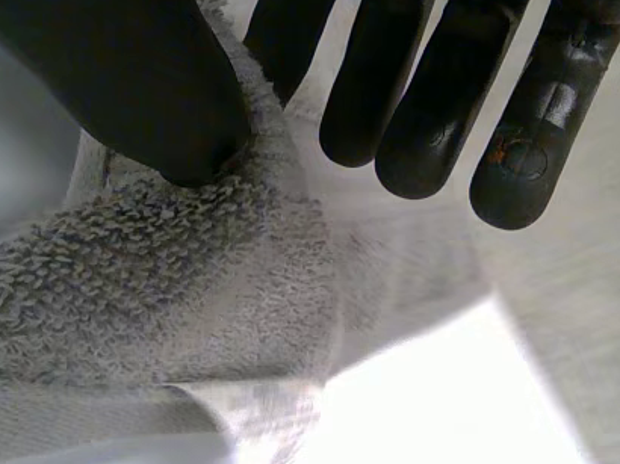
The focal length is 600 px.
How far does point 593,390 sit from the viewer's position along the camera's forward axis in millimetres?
509

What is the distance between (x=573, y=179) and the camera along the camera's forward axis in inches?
19.04

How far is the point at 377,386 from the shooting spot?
306mm

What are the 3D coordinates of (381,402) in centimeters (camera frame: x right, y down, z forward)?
(3.6, 8.6, 30.1)

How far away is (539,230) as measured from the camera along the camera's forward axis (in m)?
0.505

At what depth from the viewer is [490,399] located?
40.9 centimetres

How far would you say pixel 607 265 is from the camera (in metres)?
0.484

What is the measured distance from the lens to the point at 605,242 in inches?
18.95

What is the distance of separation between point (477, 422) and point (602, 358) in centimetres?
19.0

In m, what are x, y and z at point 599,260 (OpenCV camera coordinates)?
(0.240, 0.024, 0.487)

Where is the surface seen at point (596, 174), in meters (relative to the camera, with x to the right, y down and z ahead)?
(0.233, -0.047, 0.475)

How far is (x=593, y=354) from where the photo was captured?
503 mm

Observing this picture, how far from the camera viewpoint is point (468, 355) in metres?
0.415
